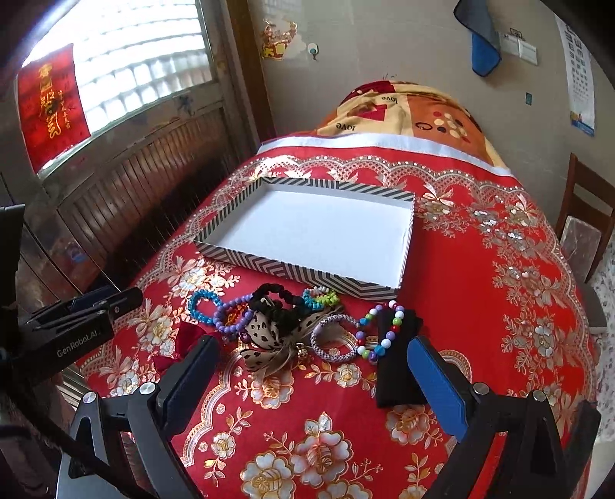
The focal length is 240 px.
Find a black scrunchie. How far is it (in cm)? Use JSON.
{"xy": [287, 319], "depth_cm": 25.2}
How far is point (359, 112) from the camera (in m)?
0.578
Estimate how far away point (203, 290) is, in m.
0.334
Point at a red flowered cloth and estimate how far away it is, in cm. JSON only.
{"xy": [487, 279], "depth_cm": 28.0}
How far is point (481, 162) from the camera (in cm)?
43.4
